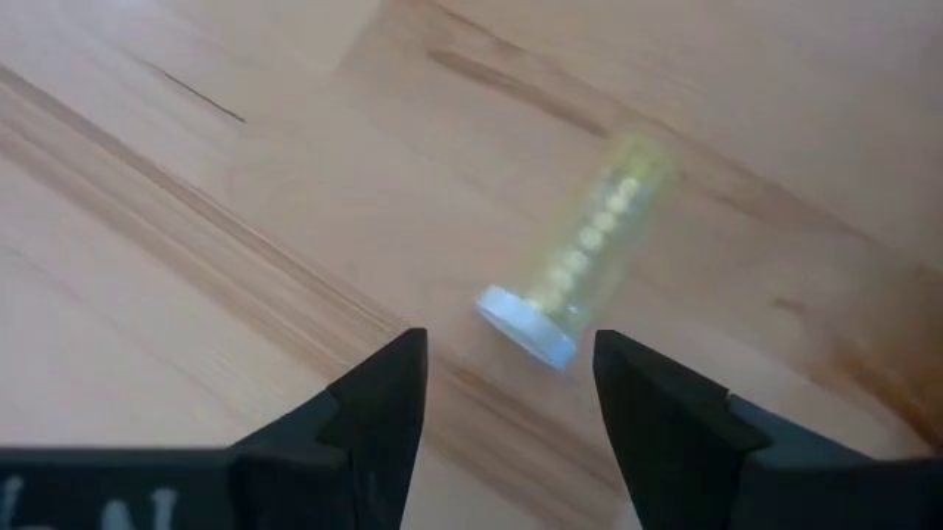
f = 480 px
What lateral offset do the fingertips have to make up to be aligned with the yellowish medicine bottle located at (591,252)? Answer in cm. 2.5 centimetres to the right.
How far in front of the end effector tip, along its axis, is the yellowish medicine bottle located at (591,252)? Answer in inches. 1.5 inches.
